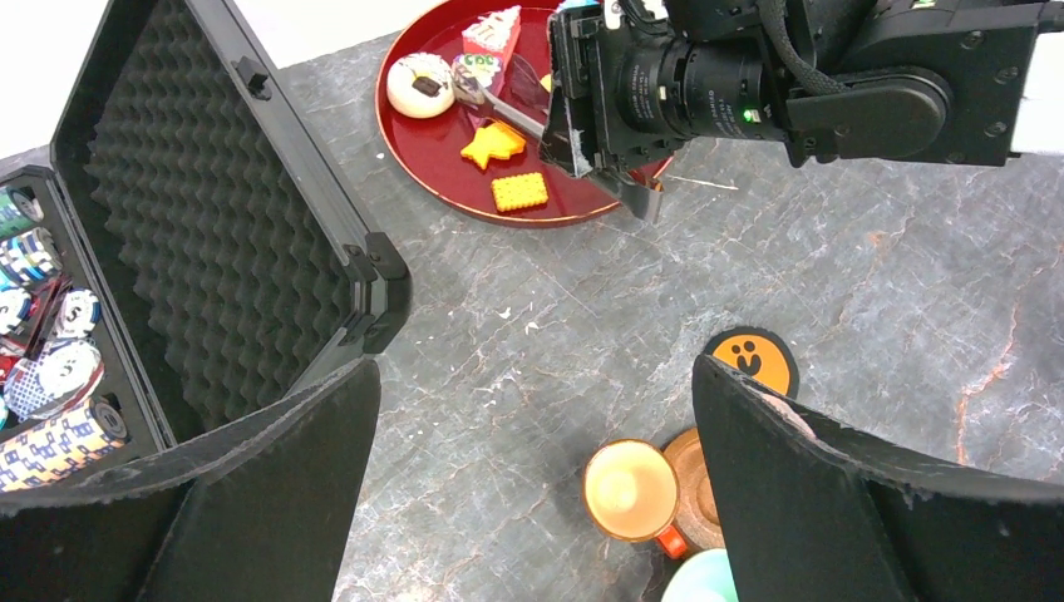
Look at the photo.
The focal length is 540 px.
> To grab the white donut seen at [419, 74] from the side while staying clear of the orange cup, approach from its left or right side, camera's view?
left
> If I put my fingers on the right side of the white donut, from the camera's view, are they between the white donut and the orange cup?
yes
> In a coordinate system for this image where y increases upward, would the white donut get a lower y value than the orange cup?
no
